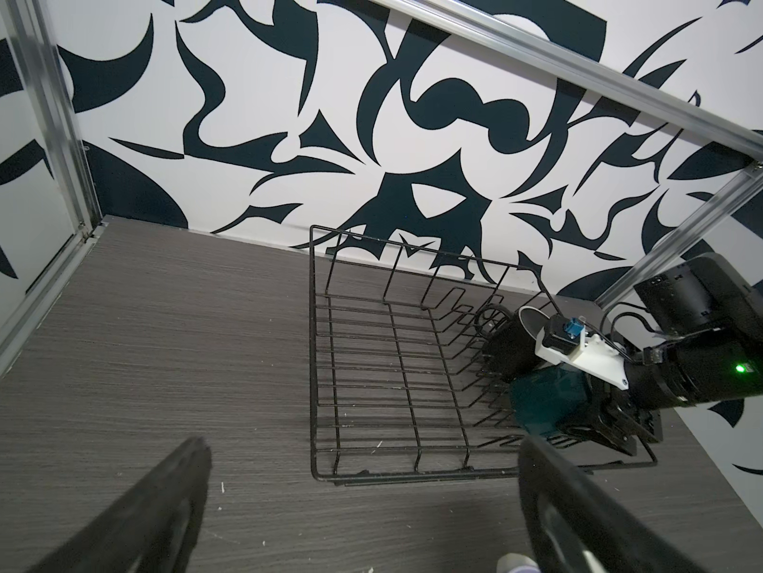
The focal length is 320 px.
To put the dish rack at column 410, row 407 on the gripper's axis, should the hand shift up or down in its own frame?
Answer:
Down.
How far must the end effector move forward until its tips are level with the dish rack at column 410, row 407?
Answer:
Approximately 27.0 centimetres.
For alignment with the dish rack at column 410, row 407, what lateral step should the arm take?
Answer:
7.8 centimetres right.
